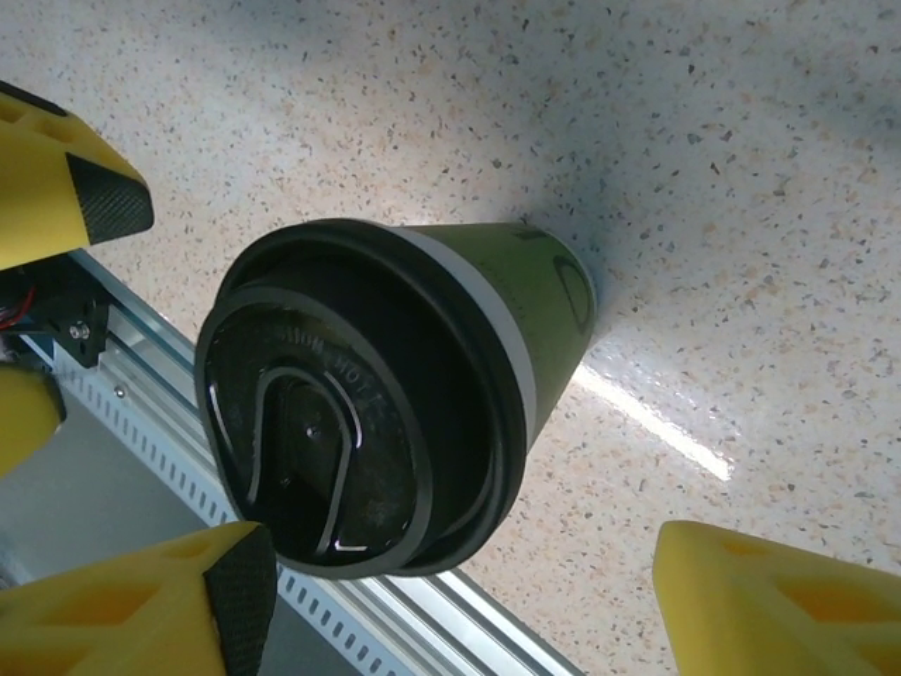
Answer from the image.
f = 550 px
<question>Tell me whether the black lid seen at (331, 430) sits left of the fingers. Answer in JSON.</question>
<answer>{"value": true}</answer>
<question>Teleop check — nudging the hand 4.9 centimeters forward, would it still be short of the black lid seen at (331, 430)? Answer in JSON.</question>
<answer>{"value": false}</answer>
